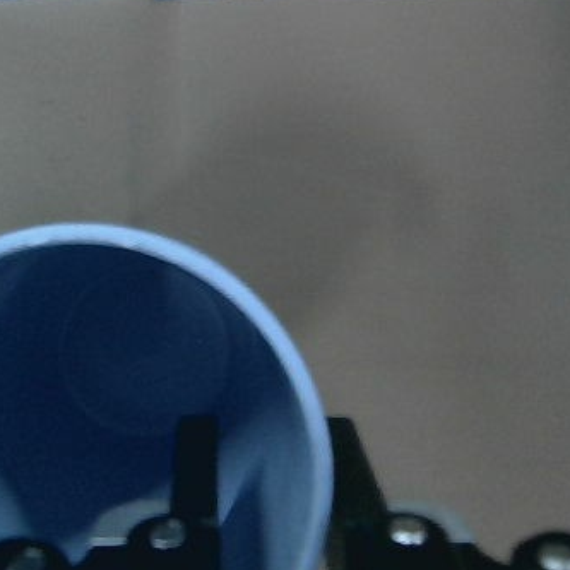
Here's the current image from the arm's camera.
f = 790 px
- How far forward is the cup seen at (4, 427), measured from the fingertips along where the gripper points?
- Ignoring sideways offset, the cup seen at (4, 427) is ahead of the fingertips along the approach axis by 16 mm.
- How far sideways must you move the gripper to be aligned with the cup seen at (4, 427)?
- The lateral move that lines the hand up with the cup seen at (4, 427) is 59 mm left.
